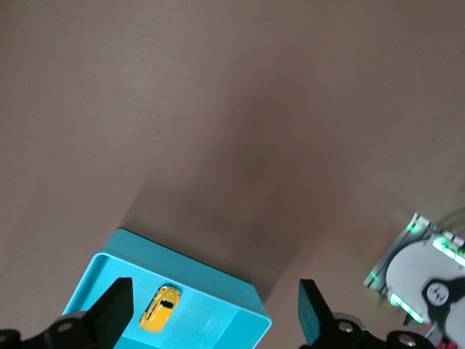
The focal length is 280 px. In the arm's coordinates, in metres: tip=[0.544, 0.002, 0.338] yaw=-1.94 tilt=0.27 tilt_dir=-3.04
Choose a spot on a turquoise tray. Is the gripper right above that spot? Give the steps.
Turquoise tray: at (218, 281)
Spot straight below the gripper: (203, 150)
Gap right in the image ≈ 0.012 m
Gap up in the image ≈ -0.237 m
Image right, in the arm's axes = (cos(yaw), sin(yaw)) = (cos(-1.94), sin(-1.94)) = (-0.361, -0.933)
Image up, in the arm's axes = (-sin(yaw), cos(yaw)) = (0.933, -0.361)
Move = gap right × image right + gap up × image up = 0.012 × (-0.361, -0.933) + (-0.237) × (0.933, -0.361) = (-0.225, 0.074) m
New position = tip + move = (0.544, 0.002) + (-0.225, 0.074) = (0.319, 0.076) m
Distance to move = √((-0.225)² + 0.074²) = 0.237 m
Lined up (within 0.02 m)? 0.237 ≥ 0.02, so no
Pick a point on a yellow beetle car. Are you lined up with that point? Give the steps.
Yellow beetle car: at (161, 308)
Spot straight below the gripper: (203, 150)
Gap right in the image ≈ -0.098 m
Gap up in the image ≈ -0.298 m
Image right, in the arm's axes = (cos(yaw), sin(yaw)) = (cos(-1.94), sin(-1.94)) = (-0.361, -0.933)
Image up, in the arm's axes = (-sin(yaw), cos(yaw)) = (0.933, -0.361)
Move = gap right × image right + gap up × image up = -0.098 × (-0.361, -0.933) + (-0.298) × (0.933, -0.361) = (-0.243, 0.199) m
New position = tip + move = (0.544, 0.002) + (-0.243, 0.199) = (0.301, 0.201) m
Distance to move = √((-0.243)² + 0.199²) = 0.314 m
Lined up (within 0.02 m)? 0.314 ≥ 0.02, so no
